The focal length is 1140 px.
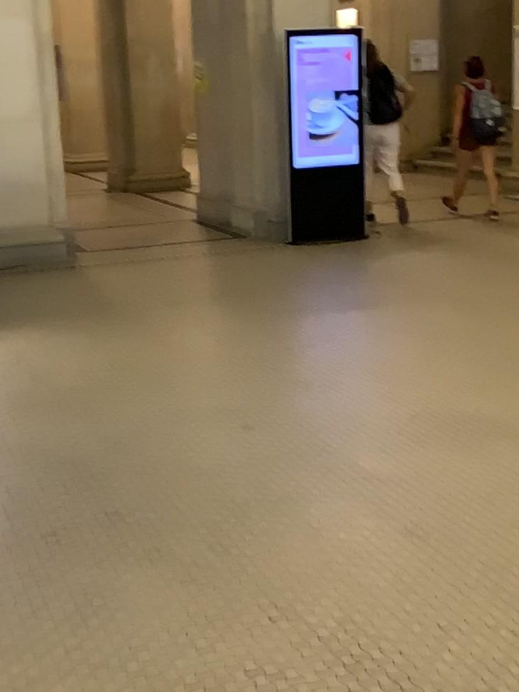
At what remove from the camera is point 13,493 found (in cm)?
410

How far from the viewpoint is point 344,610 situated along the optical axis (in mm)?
3150

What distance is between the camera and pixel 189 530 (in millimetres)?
3731

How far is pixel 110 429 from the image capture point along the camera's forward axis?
15.6 feet

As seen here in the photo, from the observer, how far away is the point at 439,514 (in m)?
3.79
